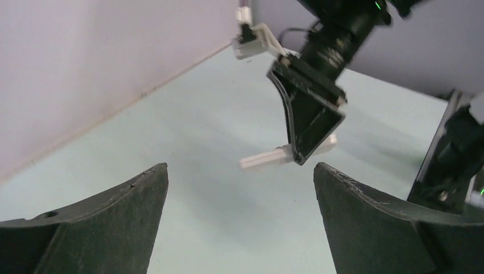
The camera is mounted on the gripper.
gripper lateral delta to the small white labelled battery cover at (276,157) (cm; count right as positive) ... +4.3
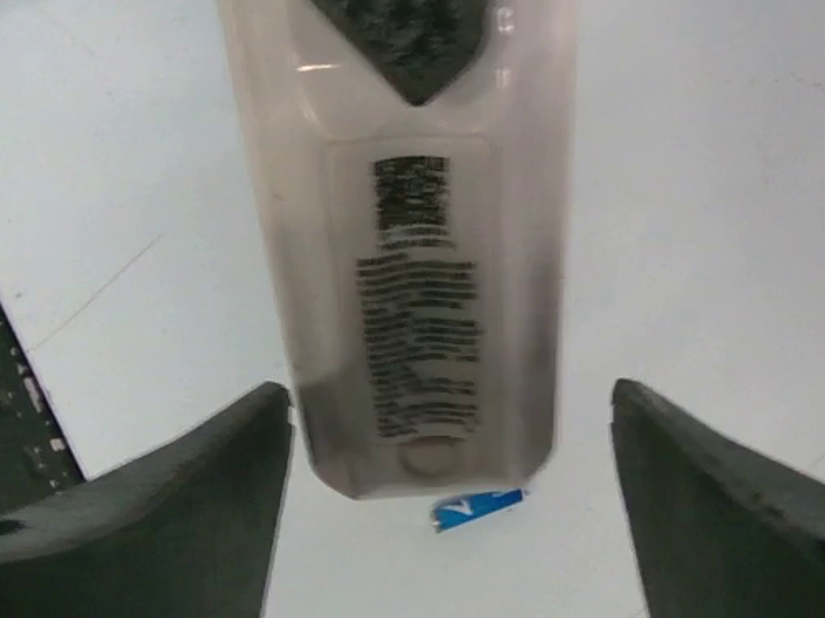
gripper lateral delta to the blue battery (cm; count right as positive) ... +0.1
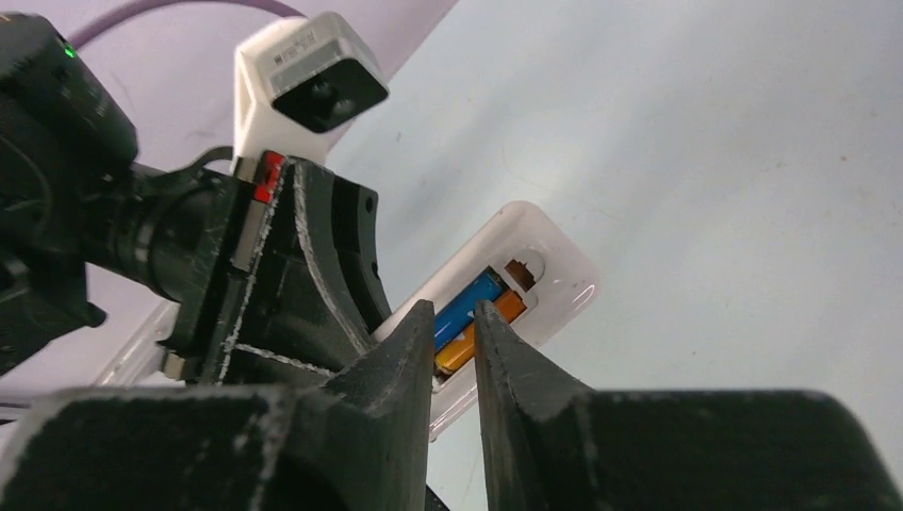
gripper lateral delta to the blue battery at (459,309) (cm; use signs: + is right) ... +0.2
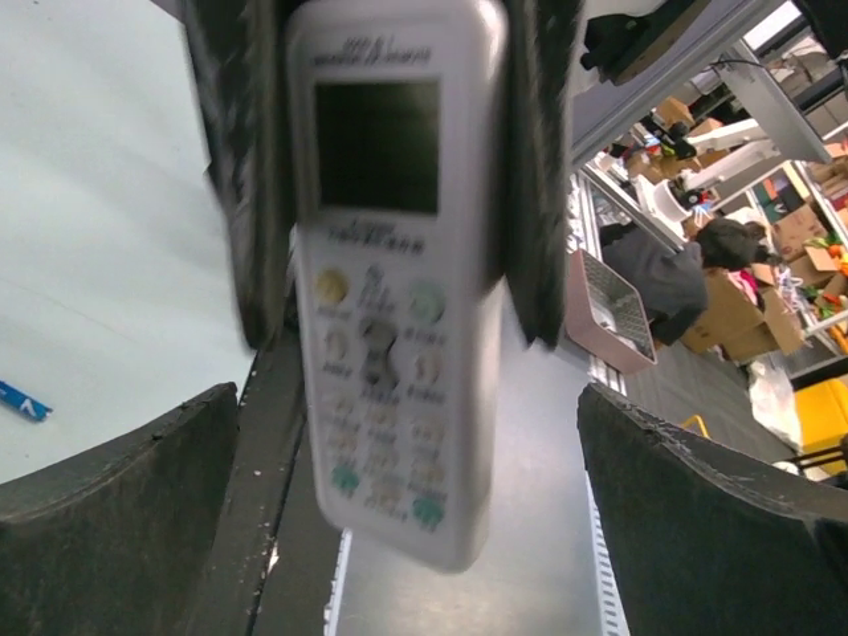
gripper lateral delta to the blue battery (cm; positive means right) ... -27.0
